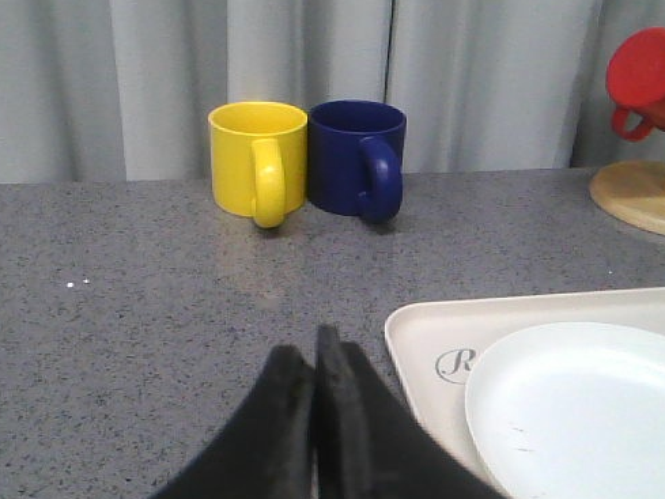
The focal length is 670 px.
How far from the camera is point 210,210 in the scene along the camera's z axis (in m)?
0.609

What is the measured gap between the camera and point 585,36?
63.8 centimetres

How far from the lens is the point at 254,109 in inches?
24.62

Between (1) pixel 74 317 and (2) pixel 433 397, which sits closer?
(2) pixel 433 397

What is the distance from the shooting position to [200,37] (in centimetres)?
61.9

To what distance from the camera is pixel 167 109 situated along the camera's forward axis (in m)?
0.629

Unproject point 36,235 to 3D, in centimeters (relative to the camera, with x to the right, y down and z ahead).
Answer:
(-24.9, -1.1, 55.7)

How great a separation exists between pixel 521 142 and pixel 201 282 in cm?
37.6

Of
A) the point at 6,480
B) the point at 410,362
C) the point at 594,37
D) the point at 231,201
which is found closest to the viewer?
the point at 6,480

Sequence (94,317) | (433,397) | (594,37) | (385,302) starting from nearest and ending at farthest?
(433,397) → (94,317) → (385,302) → (594,37)

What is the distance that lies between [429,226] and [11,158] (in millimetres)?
401

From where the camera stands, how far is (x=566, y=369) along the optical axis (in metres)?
0.427

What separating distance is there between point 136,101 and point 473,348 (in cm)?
38.3

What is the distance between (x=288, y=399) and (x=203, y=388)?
0.323 metres

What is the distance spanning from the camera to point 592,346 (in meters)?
0.435

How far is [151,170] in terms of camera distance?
2.155 ft

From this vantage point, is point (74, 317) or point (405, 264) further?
point (405, 264)

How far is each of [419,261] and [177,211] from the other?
22.5 centimetres

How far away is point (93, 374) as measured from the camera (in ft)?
1.350

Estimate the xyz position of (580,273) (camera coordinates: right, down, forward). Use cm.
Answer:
(19.4, 1.9, 53.2)

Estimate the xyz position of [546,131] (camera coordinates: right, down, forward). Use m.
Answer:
(0.218, -0.121, 0.689)

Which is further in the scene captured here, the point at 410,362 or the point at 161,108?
the point at 161,108

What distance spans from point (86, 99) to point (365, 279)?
338 millimetres
